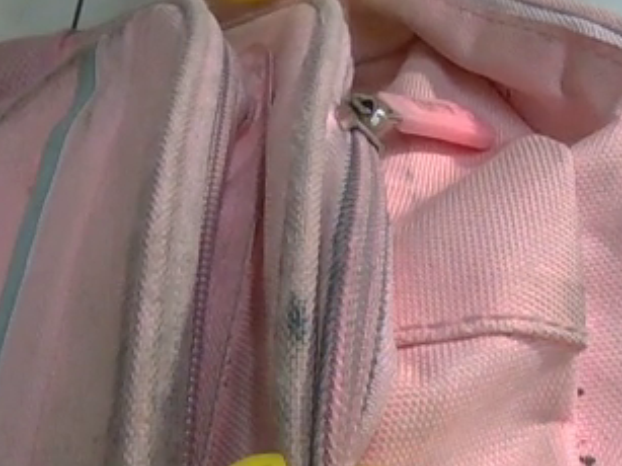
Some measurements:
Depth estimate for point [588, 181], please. Around 130 mm.
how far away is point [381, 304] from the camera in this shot Around 108 mm.
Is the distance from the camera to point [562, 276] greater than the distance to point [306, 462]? Yes.
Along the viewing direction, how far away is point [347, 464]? Around 93 mm.
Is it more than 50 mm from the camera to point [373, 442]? Yes.
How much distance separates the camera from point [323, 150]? Around 123 mm.
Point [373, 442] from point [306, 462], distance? Around 12 mm.
